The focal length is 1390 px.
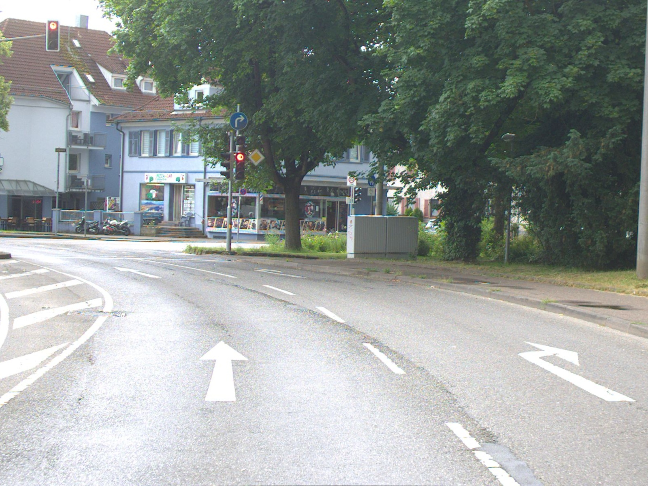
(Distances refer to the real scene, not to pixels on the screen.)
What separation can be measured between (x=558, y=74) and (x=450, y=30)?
8.07 ft

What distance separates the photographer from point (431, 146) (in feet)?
103

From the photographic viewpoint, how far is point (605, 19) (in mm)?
27138

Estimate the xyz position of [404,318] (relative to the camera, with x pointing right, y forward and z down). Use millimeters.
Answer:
(1121, 19361, 1044)

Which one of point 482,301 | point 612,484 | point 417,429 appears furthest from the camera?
point 482,301

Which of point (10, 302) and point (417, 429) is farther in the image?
point (10, 302)

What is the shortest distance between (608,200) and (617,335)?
52.4 feet

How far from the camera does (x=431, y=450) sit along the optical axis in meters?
8.99

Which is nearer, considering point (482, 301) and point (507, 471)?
point (507, 471)

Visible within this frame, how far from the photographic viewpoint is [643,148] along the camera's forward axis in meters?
29.4

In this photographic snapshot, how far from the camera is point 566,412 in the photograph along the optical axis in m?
10.7

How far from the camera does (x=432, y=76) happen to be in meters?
29.8

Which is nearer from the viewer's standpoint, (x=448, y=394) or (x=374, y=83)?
(x=448, y=394)

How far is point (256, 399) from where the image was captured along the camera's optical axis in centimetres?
1106

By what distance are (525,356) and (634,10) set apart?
15.6 metres

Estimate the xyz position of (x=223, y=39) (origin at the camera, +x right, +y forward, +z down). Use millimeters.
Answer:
(-2782, 38543, -5602)

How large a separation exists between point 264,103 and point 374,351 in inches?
1368

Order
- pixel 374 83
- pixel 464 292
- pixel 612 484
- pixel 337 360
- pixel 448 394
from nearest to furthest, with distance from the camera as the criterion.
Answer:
pixel 612 484, pixel 448 394, pixel 337 360, pixel 464 292, pixel 374 83

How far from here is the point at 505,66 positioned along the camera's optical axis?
28.1 metres

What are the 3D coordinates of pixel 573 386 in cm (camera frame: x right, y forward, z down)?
(219, 1216, 125)

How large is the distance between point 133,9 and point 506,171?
15.0 meters

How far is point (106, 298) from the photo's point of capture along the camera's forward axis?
22868 millimetres

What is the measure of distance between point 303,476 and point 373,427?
6.24 feet
